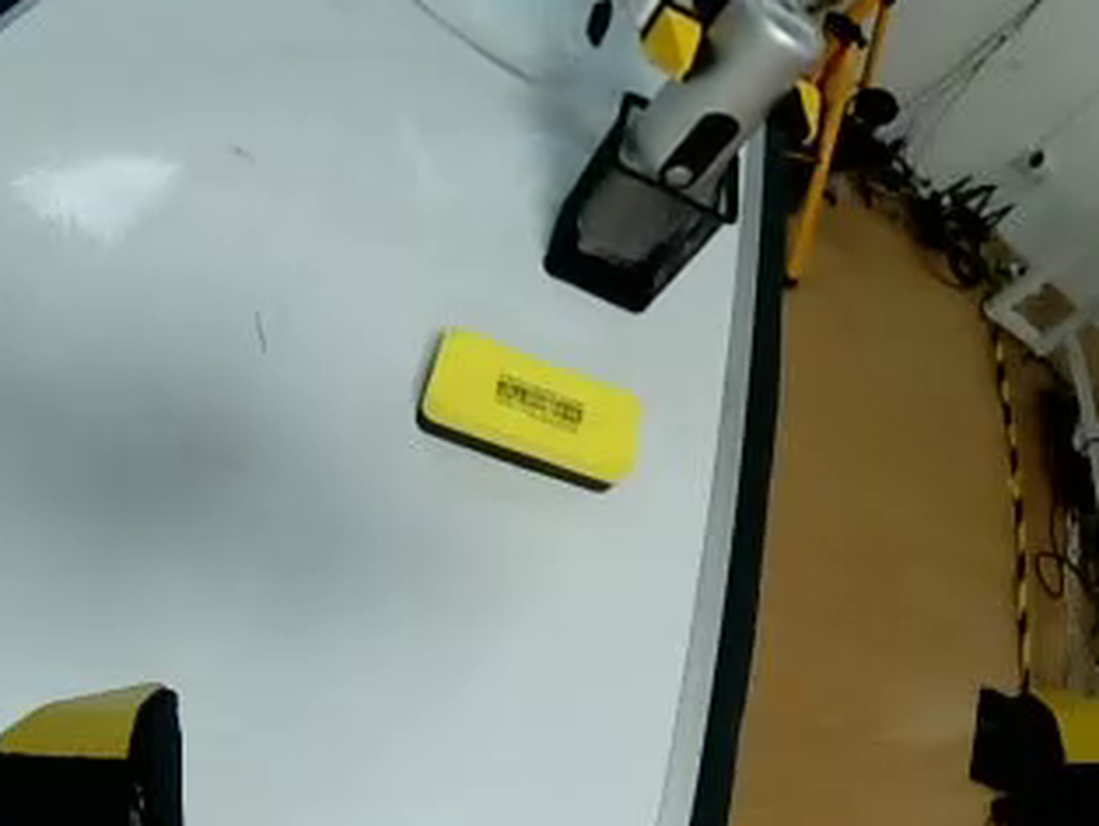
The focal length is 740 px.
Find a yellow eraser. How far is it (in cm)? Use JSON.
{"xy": [495, 400], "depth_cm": 35.1}
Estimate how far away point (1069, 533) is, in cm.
198.2
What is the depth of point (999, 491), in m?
1.900
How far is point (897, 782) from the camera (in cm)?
128.2
